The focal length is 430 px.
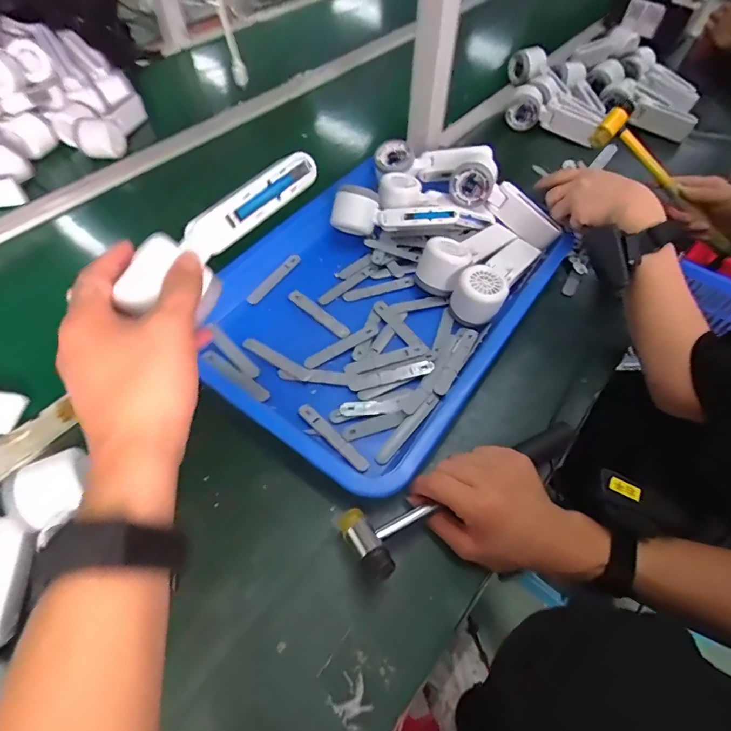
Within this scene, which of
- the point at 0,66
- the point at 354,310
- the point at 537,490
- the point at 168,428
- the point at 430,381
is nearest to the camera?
the point at 168,428

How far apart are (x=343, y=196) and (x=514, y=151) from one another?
41.3cm

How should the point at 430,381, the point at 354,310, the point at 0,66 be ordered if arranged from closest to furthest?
the point at 430,381 → the point at 354,310 → the point at 0,66

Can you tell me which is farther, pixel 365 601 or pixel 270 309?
pixel 270 309

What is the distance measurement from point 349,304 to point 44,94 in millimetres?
742

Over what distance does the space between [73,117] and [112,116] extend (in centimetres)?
6.1

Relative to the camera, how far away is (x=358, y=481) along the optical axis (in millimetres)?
386

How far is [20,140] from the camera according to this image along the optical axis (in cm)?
71.1

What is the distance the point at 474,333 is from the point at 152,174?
0.610 m

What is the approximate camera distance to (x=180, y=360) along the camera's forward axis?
0.235m

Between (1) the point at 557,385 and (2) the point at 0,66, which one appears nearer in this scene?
(1) the point at 557,385

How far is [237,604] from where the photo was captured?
35.7 centimetres

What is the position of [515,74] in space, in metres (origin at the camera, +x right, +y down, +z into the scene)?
(0.313, -0.607, 0.894)

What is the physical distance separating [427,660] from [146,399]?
11.85 inches

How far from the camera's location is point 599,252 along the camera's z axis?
45.2 centimetres

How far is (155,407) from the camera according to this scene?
0.223 metres

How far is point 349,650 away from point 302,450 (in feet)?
0.543

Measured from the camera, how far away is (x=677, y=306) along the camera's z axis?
447 mm

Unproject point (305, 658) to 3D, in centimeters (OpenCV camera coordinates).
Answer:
(-4.8, 23.3, 34.1)

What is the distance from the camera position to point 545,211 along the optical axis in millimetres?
579

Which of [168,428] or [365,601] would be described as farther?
[365,601]

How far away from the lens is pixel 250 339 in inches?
19.99

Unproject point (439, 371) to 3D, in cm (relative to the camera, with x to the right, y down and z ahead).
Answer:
(8.1, 0.7, 47.0)
